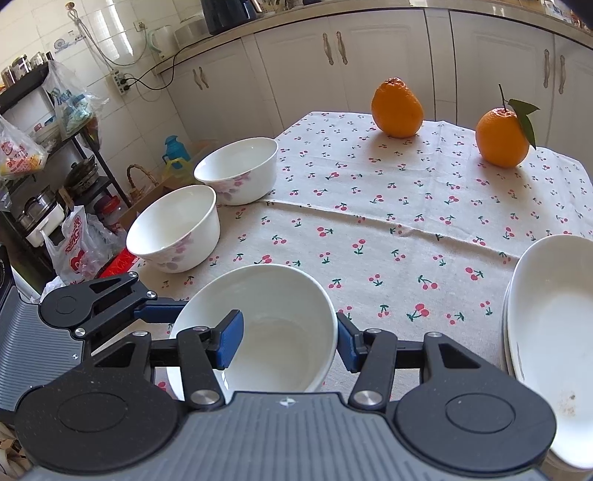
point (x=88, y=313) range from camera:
5.6 inches
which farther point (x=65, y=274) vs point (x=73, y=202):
Point (x=73, y=202)
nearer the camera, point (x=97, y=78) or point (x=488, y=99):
Point (x=488, y=99)
